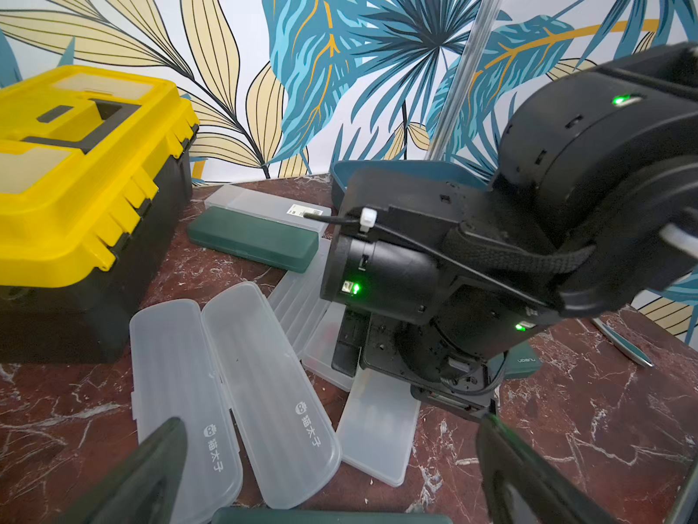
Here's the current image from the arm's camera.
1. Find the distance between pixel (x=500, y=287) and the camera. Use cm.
I'd estimate 14.5 cm.
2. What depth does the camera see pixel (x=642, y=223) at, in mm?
Depth: 104 mm.
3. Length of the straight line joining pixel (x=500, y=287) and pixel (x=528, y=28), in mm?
They're about 805 mm apart.
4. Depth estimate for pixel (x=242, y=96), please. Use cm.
Approximately 55.0 cm.
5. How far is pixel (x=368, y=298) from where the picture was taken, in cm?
15.2 cm from the camera.
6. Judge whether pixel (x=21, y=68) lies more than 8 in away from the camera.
Yes
